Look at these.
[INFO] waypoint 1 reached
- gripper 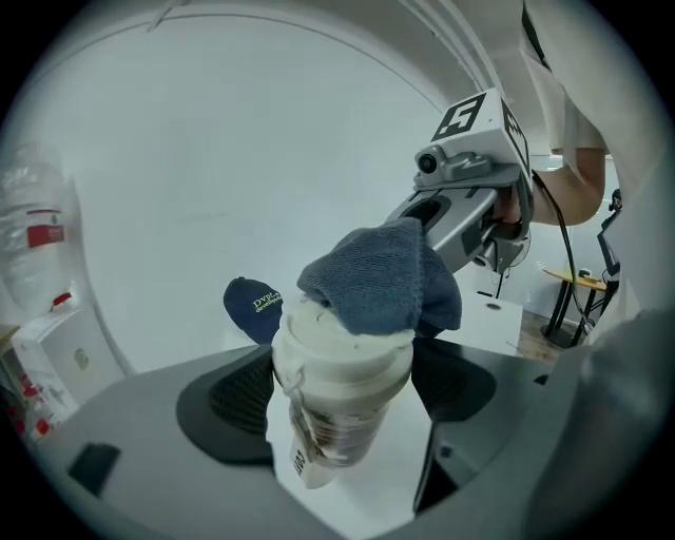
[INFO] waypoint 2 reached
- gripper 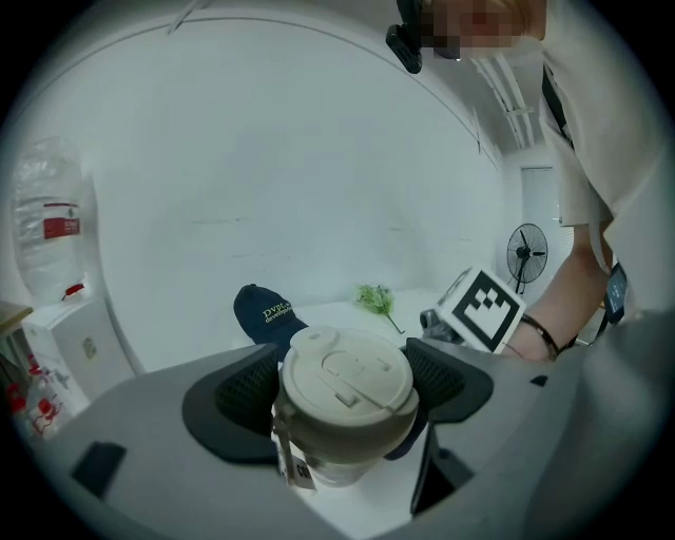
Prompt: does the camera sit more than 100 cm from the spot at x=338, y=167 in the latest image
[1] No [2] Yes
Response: 1

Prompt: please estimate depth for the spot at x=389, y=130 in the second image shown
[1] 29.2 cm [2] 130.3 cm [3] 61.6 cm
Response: 3

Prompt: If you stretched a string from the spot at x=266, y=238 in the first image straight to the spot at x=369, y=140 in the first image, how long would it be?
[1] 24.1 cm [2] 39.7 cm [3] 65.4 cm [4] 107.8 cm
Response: 3

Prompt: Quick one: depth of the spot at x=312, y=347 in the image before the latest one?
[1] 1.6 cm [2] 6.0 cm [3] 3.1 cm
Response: 2

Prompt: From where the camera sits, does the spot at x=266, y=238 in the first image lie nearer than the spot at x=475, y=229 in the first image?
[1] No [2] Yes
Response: 1

